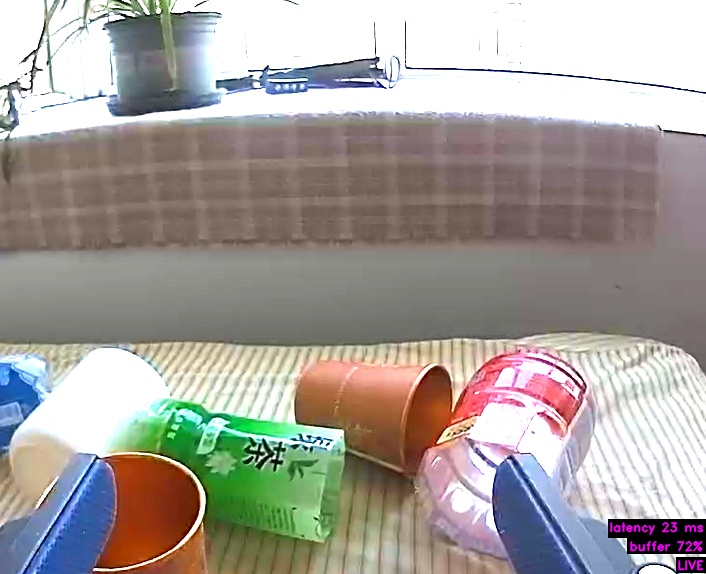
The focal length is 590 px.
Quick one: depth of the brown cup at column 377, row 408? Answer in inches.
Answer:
The depth is 12.9 inches.
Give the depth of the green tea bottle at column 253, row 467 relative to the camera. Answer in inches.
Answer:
Close to 11.0 inches.
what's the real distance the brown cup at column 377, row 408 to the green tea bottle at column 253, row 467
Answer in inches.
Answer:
That's roughly 3.2 inches.
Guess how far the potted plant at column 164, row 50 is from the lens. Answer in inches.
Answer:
I'd estimate 23.5 inches.
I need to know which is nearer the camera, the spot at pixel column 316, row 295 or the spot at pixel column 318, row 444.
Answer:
The spot at pixel column 318, row 444 is in front.
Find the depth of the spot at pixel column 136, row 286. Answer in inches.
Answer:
Its depth is about 23.2 inches.
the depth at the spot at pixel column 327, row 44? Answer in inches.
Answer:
48.8 inches or so.
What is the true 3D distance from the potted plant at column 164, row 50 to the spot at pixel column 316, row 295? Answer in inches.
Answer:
That's roughly 12.7 inches.
